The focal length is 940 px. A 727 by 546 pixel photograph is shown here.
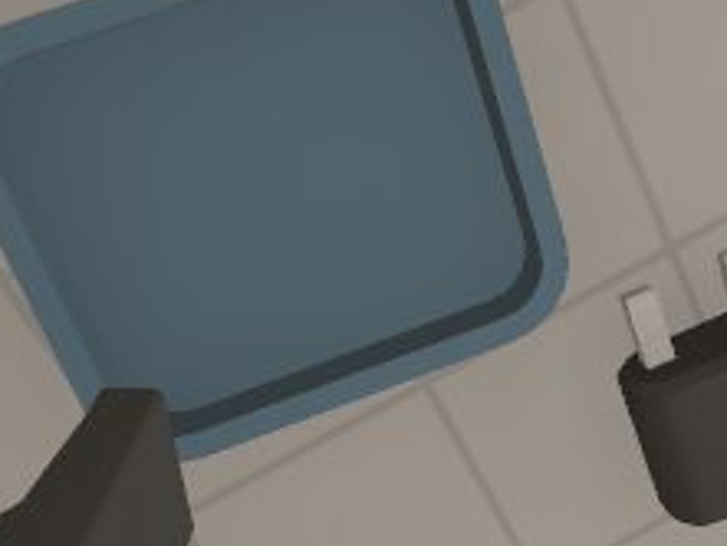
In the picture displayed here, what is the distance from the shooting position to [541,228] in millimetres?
176

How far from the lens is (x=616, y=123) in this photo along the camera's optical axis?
188 mm

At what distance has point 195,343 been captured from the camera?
188 millimetres

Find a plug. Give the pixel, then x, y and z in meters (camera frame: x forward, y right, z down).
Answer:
[725, 399], at (0.181, 0.073, 0.025)

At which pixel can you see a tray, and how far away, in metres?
(268, 172), 0.181 metres

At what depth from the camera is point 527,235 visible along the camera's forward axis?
0.184 m
